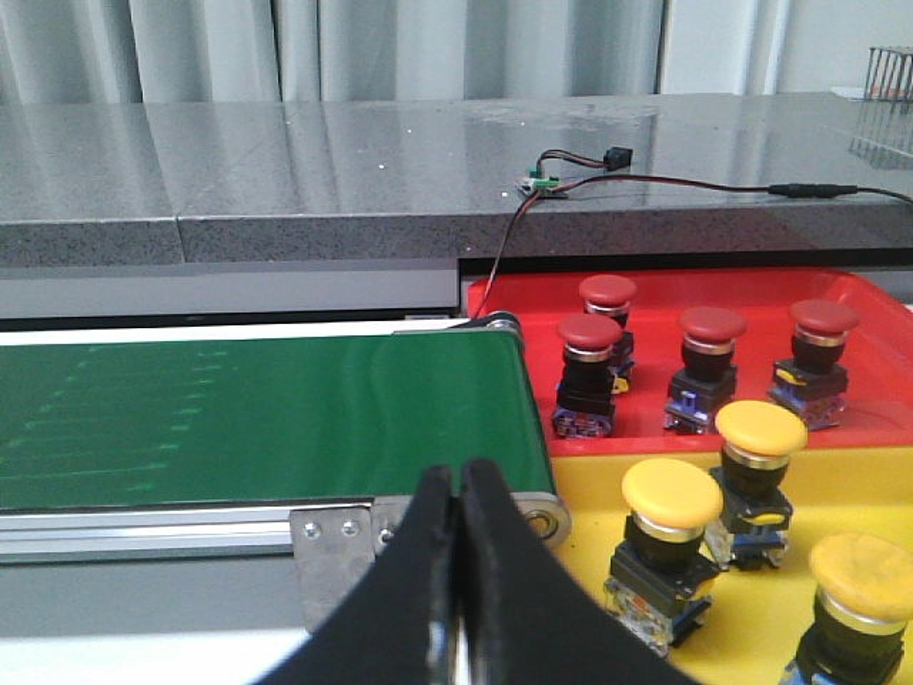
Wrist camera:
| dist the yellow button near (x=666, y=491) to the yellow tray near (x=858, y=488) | 16.1 centimeters. |
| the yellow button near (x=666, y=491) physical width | 3.8 centimeters. |
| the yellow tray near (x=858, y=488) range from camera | 36.9 centimeters. |
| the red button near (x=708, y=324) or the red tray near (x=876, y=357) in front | The red button. |
